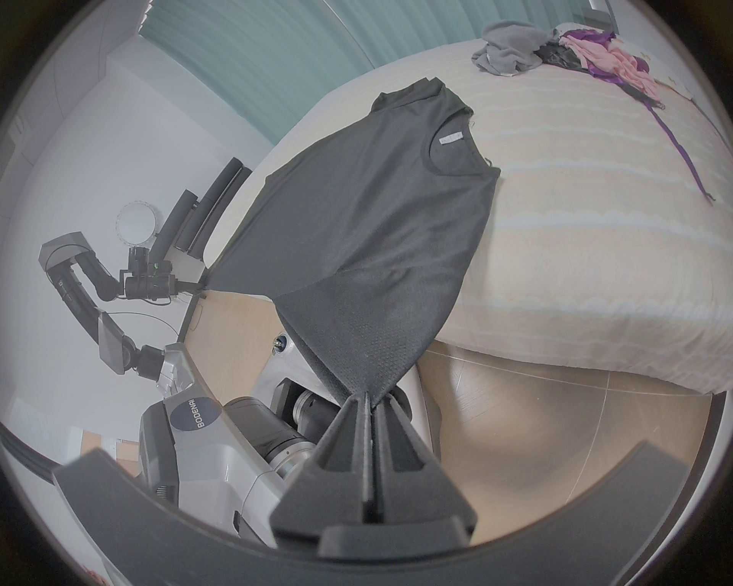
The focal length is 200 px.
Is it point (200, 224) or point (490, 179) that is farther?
point (200, 224)

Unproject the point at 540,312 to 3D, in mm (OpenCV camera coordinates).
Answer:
(148, 17, 134)

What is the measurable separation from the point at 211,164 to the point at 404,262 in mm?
2664

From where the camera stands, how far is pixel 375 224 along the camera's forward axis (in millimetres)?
201

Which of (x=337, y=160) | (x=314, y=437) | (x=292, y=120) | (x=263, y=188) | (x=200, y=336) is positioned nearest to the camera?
(x=337, y=160)

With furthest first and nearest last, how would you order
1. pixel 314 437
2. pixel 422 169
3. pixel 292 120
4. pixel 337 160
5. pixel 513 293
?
1. pixel 292 120
2. pixel 314 437
3. pixel 337 160
4. pixel 422 169
5. pixel 513 293

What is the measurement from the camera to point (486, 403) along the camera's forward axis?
40.8cm

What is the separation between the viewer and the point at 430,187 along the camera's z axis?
0.190 metres

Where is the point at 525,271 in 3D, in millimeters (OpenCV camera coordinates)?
(128, -17, 133)

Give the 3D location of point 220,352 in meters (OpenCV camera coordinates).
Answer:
(-1.054, 0.433, 1.199)

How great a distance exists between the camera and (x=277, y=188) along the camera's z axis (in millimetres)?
437

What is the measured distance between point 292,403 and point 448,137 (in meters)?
0.628

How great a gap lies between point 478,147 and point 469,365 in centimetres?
48.5

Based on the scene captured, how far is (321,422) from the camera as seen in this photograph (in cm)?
39.9

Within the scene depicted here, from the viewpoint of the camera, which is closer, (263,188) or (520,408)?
(520,408)

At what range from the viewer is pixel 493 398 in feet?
1.333

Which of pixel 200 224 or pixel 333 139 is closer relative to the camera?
pixel 333 139

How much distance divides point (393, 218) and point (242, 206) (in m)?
0.683

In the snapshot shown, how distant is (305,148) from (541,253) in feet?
1.967

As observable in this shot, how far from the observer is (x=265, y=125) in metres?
1.835

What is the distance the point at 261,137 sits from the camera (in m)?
1.981

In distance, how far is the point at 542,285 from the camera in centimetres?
12.6

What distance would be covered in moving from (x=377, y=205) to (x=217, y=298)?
6.511 feet
